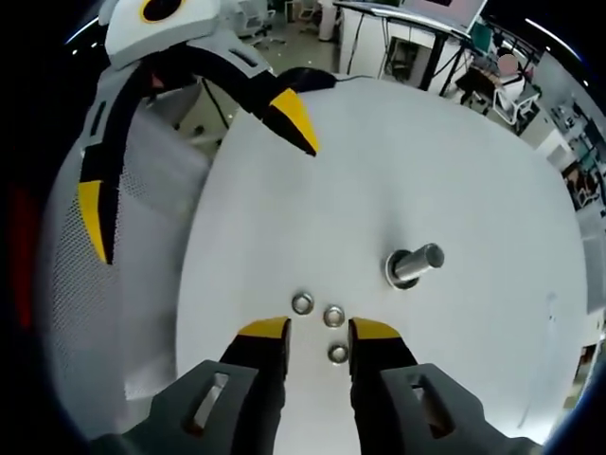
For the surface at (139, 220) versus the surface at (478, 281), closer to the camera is the surface at (139, 220).
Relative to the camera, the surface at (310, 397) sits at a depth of 13.6 cm.
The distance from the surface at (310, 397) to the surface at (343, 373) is 3.9 cm.
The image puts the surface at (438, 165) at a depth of 22.7 cm.
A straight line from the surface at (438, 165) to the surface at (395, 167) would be 7.5 cm long.
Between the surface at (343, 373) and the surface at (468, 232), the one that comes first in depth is the surface at (343, 373).
